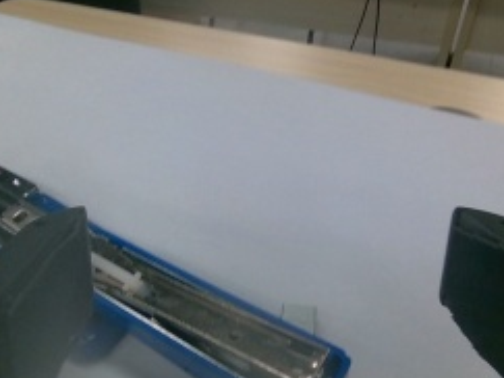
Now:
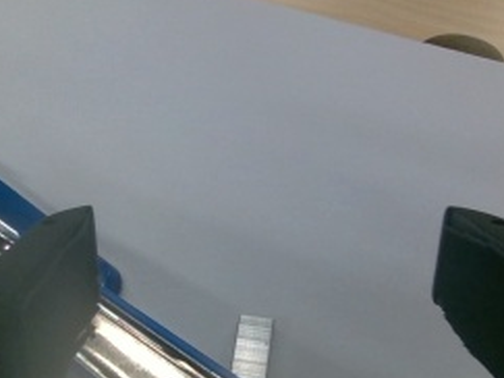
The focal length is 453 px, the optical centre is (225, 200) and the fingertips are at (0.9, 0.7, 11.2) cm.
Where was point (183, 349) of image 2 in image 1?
[240, 305]
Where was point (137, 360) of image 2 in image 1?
[202, 314]
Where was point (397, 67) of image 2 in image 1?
[399, 122]
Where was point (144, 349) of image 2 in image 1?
[206, 306]
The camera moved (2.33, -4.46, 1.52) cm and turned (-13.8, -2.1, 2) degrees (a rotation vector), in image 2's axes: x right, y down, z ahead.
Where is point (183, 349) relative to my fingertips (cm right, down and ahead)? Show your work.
Match in image 1: (240, 305)
Lens distortion: small
With the camera's turn undone = (240, 305) rotated by (13.8, 2.1, -2) degrees = (258, 193)
Disparity in y = 193 − 349 = -156 px
Pixels from centre = 193 − 200 = -7 px
Depth = (focal length × move down − pixels from centre × move ahead) ÷ disparity = (453 × (-4.46) − (-7) × 1.52) ÷ (-156) = (-2020.38 − (-10.64)) ÷ (-156) = -2009.74 ÷ (-156) = 12.9 cm
Right of the camera = (x − centre x) × depth ÷ focal length = (183 − 225) × 12.9 ÷ 453 = -1.2 cm
Down from the camera = (y − centre y) × depth ÷ focal length = (349 − 200) × 12.9 ÷ 453 = 4.2 cm
Offset = (right, down, depth) − fingertips = (-1.2, 4.2, 12.9) − (0.9, 0.7, 11.2) = (-2.1, 3.5, 1.7) cm
Between the fingers? no
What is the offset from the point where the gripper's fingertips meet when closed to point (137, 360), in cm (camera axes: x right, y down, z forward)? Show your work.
Match in image 1: (202, 314)
Lens distortion: small
With the camera's turn undone = (202, 314) rotated by (13.8, 2.1, -2) degrees = (221, 203)
Disparity in y = 203 − 360 = -157 px
Pixels from centre = 203 − 200 = 3 px
Depth = (focal length × move down − pixels from centre × move ahead) ÷ disparity = (453 × (-4.46) − 3 × 1.52) ÷ (-157) = (-2020.38 − 4.56) ÷ (-157) = -2024.94 ÷ (-157) = 12.9 cm
Right of the camera = (x − centre x) × depth ÷ focal length = (137 − 225) × 12.9 ÷ 453 = -2.5 cm
Down from the camera = (y − centre y) × depth ÷ focal length = (360 − 200) × 12.9 ÷ 453 = 4.6 cm
Offset = (right, down, depth) − fingertips = (-2.5, 4.6, 12.9) − (0.9, 0.7, 11.2) = (-3.4, 3.9, 1.7) cm
Between the fingers? no
